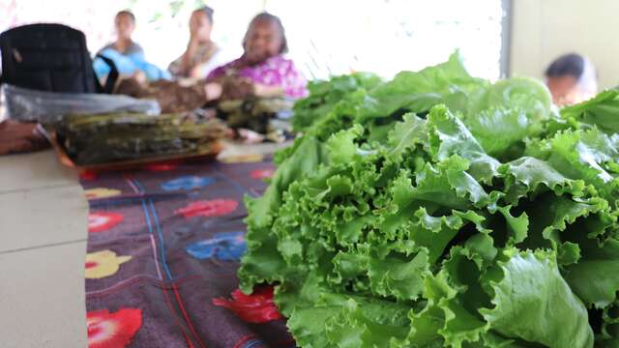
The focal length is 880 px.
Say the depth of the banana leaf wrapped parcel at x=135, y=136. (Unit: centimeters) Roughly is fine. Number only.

220

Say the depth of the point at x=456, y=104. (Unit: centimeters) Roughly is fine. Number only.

153

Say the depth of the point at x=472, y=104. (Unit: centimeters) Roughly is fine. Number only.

152

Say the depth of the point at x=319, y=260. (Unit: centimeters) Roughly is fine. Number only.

144

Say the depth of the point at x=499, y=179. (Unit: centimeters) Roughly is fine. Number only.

132

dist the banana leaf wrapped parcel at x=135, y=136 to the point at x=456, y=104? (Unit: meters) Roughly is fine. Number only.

0.96

